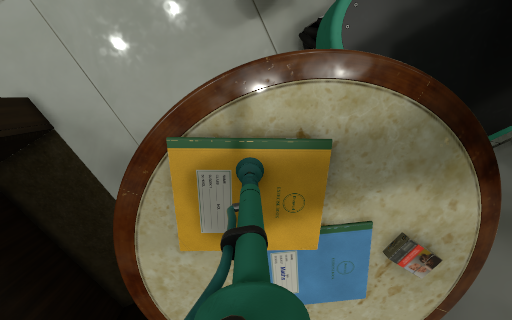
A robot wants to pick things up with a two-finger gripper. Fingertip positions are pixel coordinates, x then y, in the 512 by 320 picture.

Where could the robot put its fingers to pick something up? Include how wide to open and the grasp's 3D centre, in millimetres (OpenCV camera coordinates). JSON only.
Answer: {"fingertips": [[395, 267], [426, 238]], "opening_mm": 65, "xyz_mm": [243, 147, 313]}

